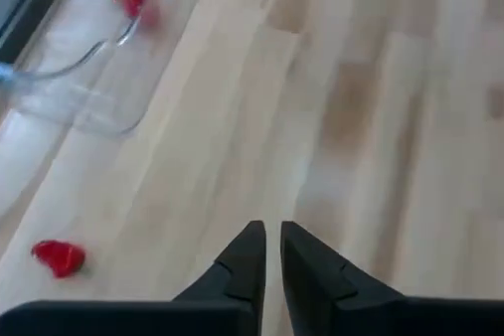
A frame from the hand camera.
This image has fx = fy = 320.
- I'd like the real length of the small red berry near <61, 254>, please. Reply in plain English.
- It's about 33 mm long.
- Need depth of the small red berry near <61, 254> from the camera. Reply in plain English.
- Approximately 248 mm.
